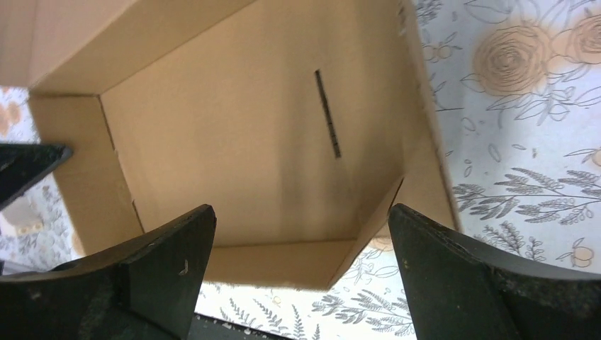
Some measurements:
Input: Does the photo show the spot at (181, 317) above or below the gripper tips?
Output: The spot at (181, 317) appears below the gripper tips in the photo.
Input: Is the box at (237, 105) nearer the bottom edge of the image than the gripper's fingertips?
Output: No.
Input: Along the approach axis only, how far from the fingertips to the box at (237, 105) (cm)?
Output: The box at (237, 105) is 11.8 cm ahead.
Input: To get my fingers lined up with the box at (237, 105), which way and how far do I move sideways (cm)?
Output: 5.3 cm left, approximately.
